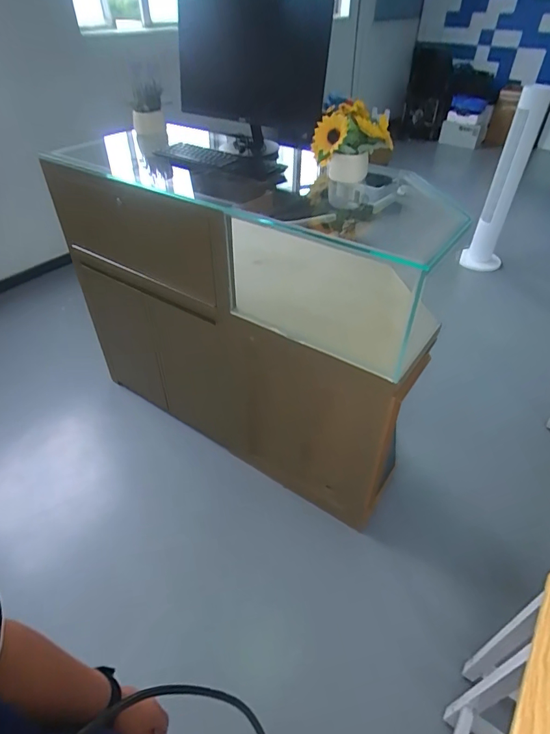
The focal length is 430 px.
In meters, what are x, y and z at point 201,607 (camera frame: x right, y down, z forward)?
(-0.270, 0.887, 1.579)

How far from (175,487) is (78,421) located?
577 millimetres

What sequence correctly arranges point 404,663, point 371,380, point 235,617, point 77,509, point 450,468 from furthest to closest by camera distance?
point 450,468 → point 77,509 → point 235,617 → point 404,663 → point 371,380

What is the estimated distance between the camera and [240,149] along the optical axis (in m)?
1.328

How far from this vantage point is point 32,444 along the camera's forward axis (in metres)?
1.975

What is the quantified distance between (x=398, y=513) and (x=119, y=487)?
112.7 cm

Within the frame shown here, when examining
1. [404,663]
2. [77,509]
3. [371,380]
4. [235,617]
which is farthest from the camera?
[77,509]

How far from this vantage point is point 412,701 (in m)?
1.174

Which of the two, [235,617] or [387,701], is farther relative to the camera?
[235,617]

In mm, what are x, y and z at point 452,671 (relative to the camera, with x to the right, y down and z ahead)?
(490, 837, 1178)

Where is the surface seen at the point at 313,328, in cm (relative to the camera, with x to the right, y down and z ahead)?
(15.5, -15.8, 174.5)

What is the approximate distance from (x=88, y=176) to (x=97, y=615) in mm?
1512

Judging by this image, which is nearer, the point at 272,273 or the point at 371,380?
the point at 371,380

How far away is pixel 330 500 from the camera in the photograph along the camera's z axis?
1.472 meters

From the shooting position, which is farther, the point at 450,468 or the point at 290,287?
the point at 450,468

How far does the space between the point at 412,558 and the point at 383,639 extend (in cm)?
25.8

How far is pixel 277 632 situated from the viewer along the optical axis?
1464 mm

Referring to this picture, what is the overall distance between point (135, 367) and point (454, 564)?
1.469 m

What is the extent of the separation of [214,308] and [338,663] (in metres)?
1.155

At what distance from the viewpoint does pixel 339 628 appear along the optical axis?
4.543 feet

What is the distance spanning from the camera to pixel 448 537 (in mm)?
1445

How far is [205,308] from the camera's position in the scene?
4.184 feet

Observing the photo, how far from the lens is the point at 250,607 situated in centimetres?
155.1
